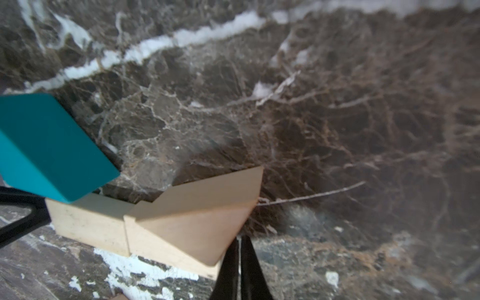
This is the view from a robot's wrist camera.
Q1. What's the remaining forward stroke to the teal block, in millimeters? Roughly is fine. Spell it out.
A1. seven millimetres

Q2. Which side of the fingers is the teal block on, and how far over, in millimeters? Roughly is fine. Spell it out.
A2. left: ninety millimetres

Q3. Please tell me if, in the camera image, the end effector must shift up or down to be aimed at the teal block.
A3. up

